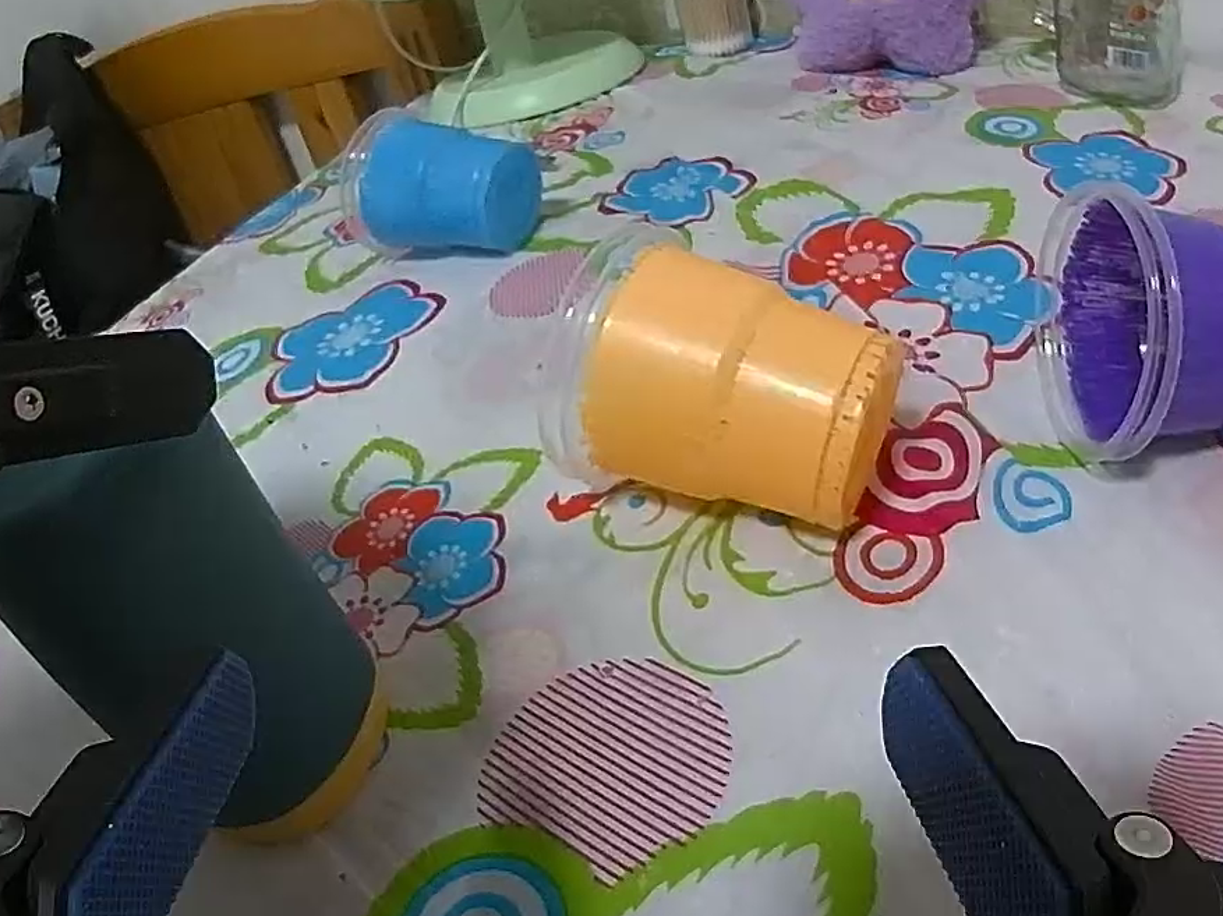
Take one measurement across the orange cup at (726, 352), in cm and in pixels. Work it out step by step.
True size ≈ 6.0 cm
Edge pixels: (696, 498), (744, 271)
Apparent size = √((744 - 696)² + (498 - 271)²) = 232 px
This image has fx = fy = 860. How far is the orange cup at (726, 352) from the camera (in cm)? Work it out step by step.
Depth = focal length × true size / apparent size = 860 × 6.0 / 232 = 22.2 cm
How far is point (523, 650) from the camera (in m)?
0.221
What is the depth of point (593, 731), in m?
0.196
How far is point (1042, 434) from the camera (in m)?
0.229
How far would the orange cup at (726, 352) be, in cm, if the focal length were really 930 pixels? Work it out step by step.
Depth = focal length × true size / apparent size = 930 × 6.0 / 232 = 24.1 cm
